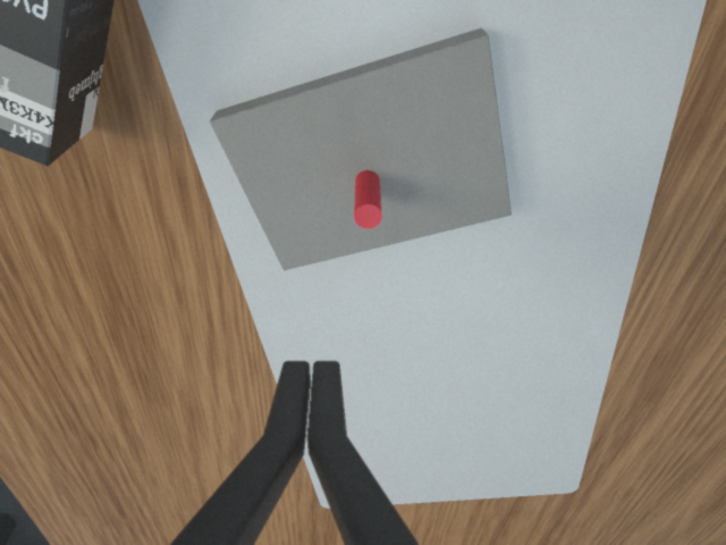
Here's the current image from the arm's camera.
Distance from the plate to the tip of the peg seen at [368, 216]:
1.3 inches
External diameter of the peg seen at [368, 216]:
0.5 inches
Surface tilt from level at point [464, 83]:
0 deg
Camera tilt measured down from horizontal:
52 deg
